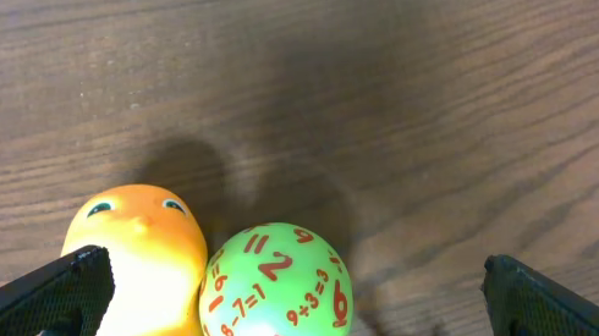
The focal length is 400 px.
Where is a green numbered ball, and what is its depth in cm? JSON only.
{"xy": [275, 304], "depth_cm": 14.4}
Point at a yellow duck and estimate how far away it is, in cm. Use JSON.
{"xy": [136, 220], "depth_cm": 15.6}
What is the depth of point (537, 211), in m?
0.215
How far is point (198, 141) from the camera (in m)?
0.227
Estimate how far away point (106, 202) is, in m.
0.162
